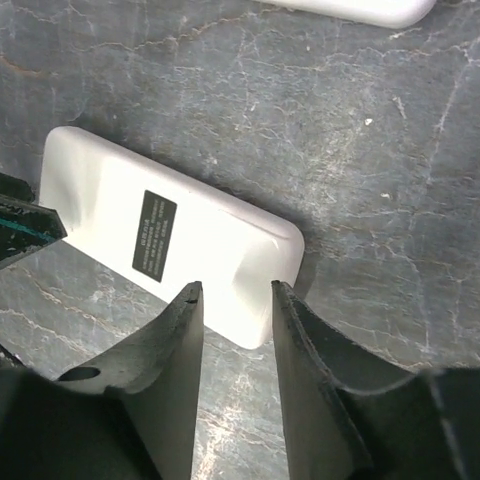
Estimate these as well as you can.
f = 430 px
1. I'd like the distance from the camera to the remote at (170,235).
around 177 mm
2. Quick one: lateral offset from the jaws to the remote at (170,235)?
left: 28 mm
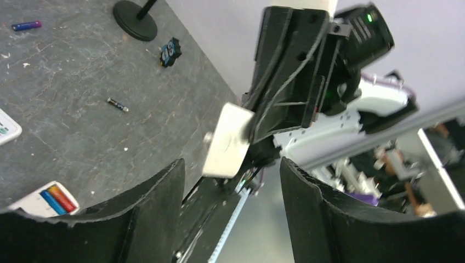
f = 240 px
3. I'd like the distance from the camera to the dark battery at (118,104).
around 461 mm
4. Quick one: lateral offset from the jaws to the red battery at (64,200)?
left: 237 mm
